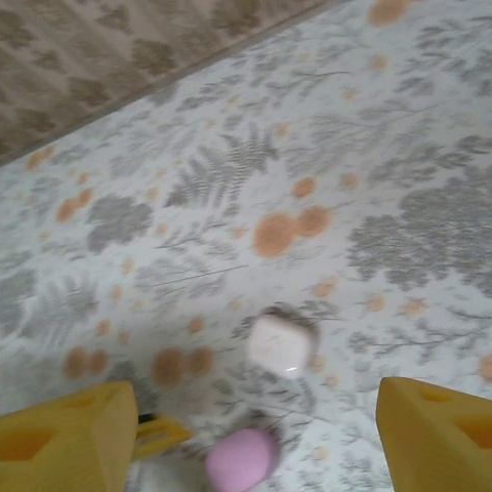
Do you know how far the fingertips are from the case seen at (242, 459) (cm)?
~25.2 centimeters

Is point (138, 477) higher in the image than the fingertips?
no

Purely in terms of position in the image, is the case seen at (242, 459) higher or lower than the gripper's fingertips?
lower

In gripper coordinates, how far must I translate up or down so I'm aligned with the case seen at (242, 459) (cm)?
down: 20.9 centimeters

